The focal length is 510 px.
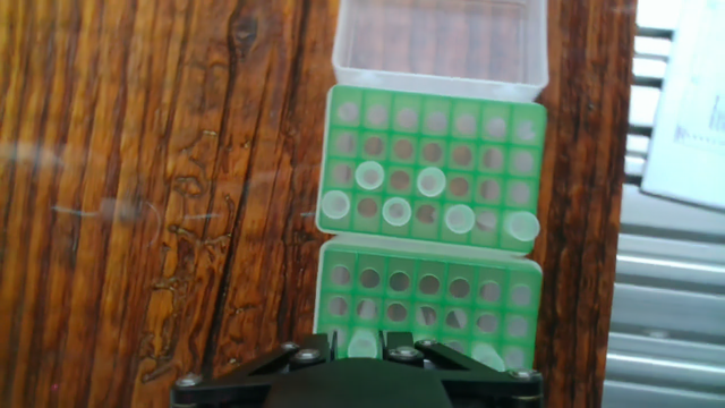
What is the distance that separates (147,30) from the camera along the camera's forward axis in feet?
1.40

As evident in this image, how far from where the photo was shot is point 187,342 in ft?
1.39

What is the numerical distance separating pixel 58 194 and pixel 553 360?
16.90 inches

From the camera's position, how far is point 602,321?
0.41 metres

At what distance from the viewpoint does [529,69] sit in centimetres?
32.0

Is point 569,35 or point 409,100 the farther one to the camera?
point 569,35

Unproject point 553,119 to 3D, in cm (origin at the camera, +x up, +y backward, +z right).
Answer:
(6.5, -41.6, 15.2)

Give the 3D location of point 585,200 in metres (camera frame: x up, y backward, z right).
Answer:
(0.000, -0.414, 0.177)

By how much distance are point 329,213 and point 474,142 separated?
0.293 ft

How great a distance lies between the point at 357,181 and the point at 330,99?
1.99 inches

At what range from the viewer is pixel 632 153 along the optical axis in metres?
0.41

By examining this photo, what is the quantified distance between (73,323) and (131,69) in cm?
21.6

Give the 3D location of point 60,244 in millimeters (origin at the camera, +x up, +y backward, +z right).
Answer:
(-37, -428, -254)

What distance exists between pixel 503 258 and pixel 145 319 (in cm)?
30.3

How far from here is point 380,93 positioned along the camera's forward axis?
0.939ft

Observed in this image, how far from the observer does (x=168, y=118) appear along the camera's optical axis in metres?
0.43

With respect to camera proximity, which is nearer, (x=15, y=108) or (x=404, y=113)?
(x=404, y=113)

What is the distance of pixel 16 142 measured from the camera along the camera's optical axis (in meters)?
0.43

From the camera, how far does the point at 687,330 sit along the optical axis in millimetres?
412

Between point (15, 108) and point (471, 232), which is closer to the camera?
point (471, 232)

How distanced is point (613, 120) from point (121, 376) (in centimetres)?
45.3
